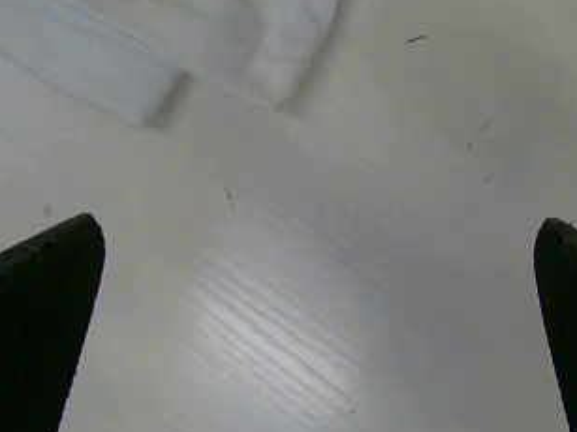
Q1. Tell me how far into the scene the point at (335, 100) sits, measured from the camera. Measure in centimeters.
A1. 29 centimeters.

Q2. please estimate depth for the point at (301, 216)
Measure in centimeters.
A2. 31 centimeters.

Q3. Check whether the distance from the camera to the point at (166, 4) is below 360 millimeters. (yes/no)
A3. Yes.

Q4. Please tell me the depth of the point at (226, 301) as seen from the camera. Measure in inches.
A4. 13 inches.

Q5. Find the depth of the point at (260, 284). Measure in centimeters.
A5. 32 centimeters.

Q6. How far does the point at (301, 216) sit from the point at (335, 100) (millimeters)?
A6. 51 millimeters.

